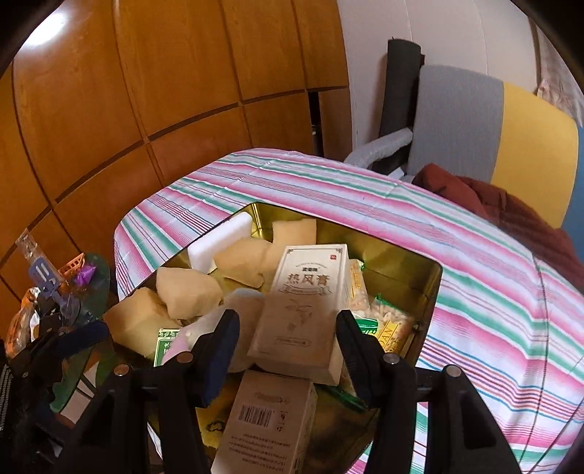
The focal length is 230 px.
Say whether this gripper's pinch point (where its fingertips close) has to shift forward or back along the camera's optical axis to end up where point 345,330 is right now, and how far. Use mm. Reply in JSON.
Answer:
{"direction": "back", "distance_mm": 30}

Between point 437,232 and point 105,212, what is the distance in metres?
0.85

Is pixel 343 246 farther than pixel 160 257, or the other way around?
pixel 160 257

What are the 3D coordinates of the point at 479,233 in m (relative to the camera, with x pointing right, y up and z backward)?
(0.318, 0.034, -0.267)

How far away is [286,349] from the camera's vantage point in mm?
121

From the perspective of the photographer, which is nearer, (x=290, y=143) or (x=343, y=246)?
(x=343, y=246)

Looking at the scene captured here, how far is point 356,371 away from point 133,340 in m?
0.21

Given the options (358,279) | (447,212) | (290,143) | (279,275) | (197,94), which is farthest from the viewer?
(290,143)

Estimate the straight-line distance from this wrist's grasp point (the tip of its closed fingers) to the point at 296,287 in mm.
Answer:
25

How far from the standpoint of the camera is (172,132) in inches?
23.16

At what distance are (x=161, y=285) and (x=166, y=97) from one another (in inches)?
26.10

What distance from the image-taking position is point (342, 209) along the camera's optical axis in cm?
35.7

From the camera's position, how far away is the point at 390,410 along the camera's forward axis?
5.0 cm

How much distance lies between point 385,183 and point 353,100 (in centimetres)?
106.8

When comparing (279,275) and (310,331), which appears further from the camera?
(279,275)

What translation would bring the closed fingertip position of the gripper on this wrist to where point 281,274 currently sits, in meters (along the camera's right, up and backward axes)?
(-0.005, 0.022, -0.031)

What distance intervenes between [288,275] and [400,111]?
1053 millimetres

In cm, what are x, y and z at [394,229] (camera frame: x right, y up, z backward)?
(15.7, 3.6, -30.0)

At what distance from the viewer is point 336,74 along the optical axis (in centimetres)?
91.8

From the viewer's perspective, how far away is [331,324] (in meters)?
0.12

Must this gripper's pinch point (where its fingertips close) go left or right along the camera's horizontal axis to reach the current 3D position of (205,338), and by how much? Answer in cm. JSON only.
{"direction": "left", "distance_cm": 3.7}

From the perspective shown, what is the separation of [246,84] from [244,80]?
0.02 m

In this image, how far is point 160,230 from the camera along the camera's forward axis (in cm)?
40.4

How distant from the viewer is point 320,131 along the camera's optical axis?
1038 millimetres

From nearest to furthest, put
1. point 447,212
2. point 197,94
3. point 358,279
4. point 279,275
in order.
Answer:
point 279,275
point 358,279
point 447,212
point 197,94

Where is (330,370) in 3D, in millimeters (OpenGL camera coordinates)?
(25, -67, -114)

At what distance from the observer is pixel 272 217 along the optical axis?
318mm
